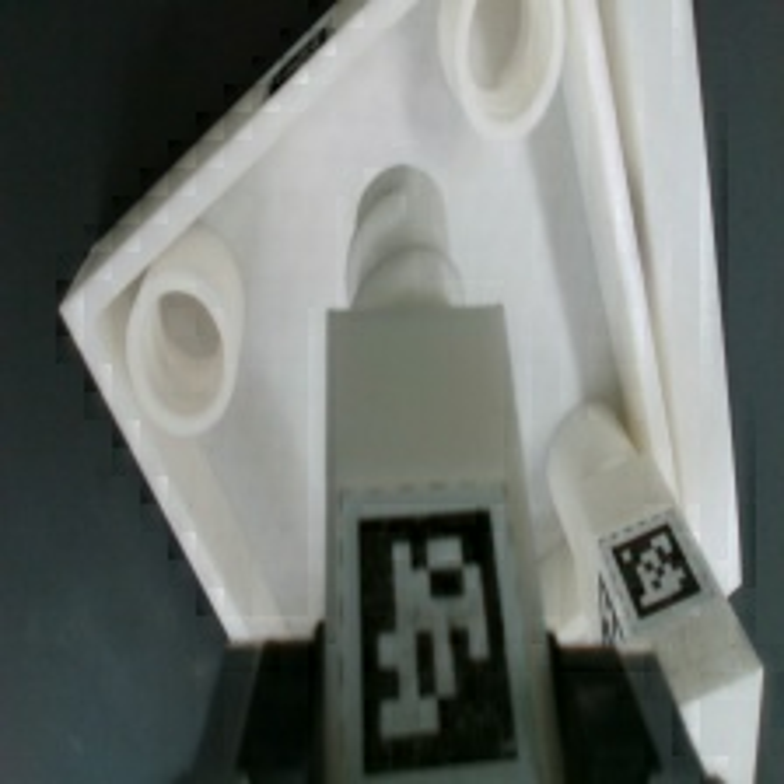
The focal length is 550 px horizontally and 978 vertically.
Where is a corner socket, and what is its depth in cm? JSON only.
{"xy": [176, 334], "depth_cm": 19.7}
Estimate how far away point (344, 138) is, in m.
0.192
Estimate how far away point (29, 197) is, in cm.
18.6
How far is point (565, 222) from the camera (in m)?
0.211
